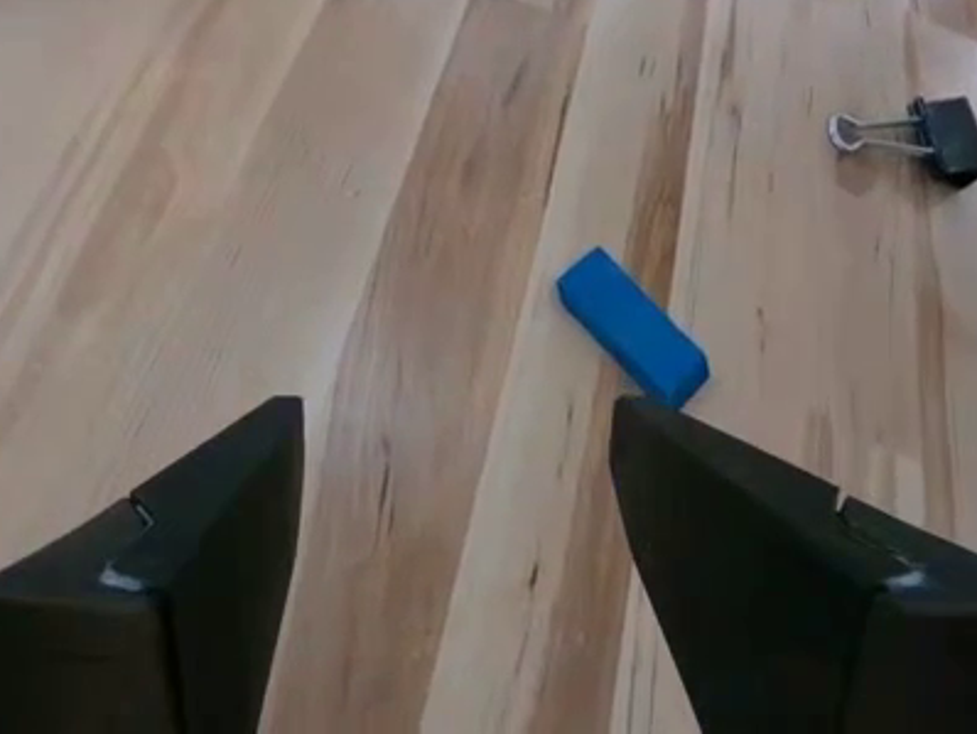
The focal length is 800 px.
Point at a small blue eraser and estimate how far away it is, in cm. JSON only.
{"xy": [654, 352], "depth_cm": 23.1}
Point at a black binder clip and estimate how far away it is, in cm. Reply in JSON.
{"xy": [943, 123], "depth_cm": 29.7}
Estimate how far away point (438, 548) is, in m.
0.20
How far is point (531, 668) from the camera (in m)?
0.19
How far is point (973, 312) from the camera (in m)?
0.28
